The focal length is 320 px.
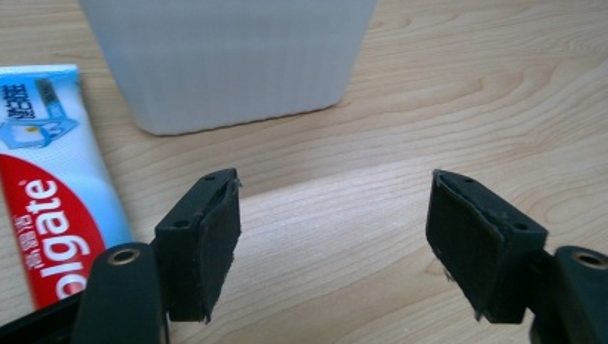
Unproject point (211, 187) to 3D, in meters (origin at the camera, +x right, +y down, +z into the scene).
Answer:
(-0.025, 0.004, 0.087)

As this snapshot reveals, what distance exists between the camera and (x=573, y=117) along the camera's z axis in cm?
27.4

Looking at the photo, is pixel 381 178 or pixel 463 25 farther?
pixel 463 25

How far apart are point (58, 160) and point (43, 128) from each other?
0.091ft

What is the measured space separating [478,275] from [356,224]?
110 mm

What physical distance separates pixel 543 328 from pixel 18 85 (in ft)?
0.84

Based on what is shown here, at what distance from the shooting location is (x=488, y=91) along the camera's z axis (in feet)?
0.91

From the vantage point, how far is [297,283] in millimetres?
161

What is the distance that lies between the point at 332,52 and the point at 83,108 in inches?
5.67

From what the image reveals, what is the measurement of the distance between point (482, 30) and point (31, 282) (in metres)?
0.41

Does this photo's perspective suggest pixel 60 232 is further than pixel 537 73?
No

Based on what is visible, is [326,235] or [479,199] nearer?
[479,199]

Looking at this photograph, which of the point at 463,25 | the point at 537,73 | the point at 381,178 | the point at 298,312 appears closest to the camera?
the point at 298,312

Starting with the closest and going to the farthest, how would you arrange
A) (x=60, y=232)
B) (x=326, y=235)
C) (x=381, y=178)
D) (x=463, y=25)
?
1. (x=60, y=232)
2. (x=326, y=235)
3. (x=381, y=178)
4. (x=463, y=25)

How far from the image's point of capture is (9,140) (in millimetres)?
146

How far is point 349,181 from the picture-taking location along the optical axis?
0.660ft

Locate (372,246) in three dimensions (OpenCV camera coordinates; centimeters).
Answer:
(3.8, 4.2, 17.9)

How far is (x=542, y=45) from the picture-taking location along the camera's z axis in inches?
13.26

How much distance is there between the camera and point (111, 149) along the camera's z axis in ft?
0.62

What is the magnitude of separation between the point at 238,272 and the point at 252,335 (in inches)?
1.19

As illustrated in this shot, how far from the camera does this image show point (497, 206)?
0.08 metres

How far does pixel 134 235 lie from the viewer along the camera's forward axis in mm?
163

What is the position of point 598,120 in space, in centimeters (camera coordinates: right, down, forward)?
(25.5, -4.4, 27.7)
